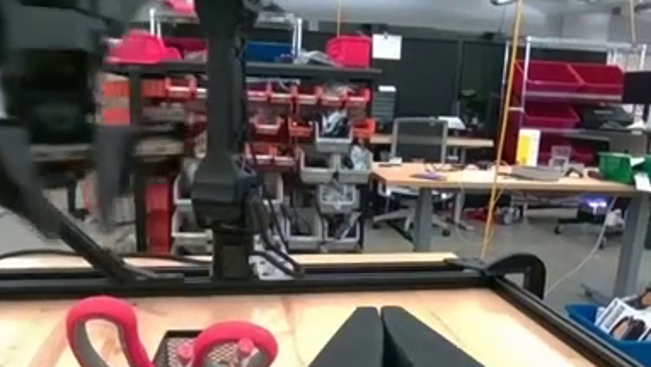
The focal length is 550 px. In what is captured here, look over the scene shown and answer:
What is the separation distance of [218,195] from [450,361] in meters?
0.621

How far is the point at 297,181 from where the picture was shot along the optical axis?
2.296 metres

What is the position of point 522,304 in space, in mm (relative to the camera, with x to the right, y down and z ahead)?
(259, 160, 717)

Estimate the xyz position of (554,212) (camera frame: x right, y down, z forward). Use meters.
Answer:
(1.915, 0.247, 4.616)

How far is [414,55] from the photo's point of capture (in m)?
4.477

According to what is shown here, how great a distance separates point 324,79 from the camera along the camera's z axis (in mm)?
2331

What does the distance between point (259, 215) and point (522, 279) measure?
0.393m

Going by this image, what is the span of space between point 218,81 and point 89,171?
33.1 centimetres

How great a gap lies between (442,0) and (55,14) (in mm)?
5048

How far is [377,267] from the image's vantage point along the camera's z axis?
0.800 metres

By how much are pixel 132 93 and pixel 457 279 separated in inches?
79.07

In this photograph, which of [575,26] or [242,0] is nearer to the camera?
[242,0]

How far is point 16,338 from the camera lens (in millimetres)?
551

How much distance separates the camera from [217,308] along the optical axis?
2.165 feet

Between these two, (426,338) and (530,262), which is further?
(530,262)

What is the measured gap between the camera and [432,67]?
4480mm

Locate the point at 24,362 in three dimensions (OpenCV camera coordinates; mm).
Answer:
(-284, 169, 504)

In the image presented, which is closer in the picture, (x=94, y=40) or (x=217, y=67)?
(x=94, y=40)

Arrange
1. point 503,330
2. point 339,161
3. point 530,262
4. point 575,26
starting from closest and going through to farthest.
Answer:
1. point 503,330
2. point 530,262
3. point 339,161
4. point 575,26

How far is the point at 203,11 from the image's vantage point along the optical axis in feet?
2.221

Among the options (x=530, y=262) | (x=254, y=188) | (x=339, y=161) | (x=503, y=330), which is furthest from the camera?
(x=339, y=161)

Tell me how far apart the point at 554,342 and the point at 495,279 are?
0.575ft

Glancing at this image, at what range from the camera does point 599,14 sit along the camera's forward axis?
5.115 meters
